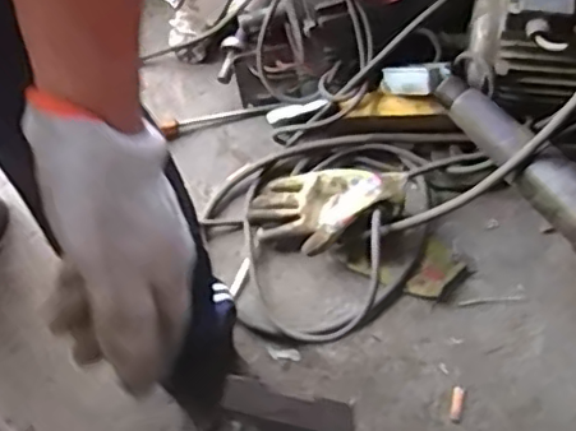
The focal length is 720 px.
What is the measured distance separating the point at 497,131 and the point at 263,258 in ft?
1.14

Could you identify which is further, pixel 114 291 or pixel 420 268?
pixel 420 268

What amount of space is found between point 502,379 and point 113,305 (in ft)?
2.16

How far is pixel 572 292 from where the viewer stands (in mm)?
919

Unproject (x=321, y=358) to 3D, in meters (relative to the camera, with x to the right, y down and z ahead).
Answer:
(0.043, 0.180, 0.916)

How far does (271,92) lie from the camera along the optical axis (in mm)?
1008

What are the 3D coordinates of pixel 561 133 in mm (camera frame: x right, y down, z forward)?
(371, -112, 959)

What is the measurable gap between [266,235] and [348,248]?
11.3cm

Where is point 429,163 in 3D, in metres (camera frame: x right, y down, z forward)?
(0.198, -0.072, 0.994)

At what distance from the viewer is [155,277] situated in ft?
1.20

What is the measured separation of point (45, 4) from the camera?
33.8cm

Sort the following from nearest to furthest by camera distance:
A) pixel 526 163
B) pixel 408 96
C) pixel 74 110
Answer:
pixel 74 110
pixel 526 163
pixel 408 96

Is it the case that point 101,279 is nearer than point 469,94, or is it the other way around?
point 101,279

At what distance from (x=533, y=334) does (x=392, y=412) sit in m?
0.20

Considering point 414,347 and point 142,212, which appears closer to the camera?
point 142,212

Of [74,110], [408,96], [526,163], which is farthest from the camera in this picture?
[408,96]

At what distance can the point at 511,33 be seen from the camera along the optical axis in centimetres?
89.2

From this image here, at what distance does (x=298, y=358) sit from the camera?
92.0 centimetres

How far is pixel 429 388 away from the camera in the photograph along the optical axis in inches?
34.96

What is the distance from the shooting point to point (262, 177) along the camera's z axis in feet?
3.34

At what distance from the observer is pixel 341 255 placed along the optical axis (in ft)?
3.14

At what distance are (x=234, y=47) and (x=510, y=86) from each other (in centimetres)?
40.2

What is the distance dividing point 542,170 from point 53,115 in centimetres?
64.5
